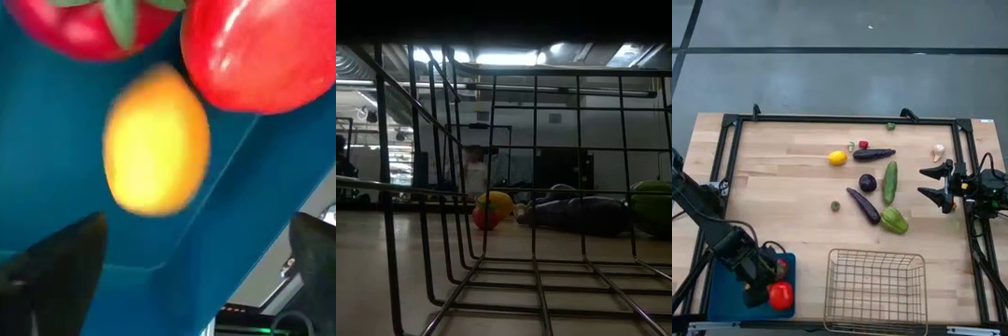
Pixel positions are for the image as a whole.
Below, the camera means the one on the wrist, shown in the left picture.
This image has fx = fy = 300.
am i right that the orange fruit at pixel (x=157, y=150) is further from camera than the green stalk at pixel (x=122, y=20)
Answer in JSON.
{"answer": true}
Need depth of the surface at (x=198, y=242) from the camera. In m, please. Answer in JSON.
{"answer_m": 0.254}
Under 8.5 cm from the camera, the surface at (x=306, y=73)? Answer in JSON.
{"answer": false}
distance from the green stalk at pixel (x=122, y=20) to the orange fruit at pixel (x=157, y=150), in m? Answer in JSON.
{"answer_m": 0.065}
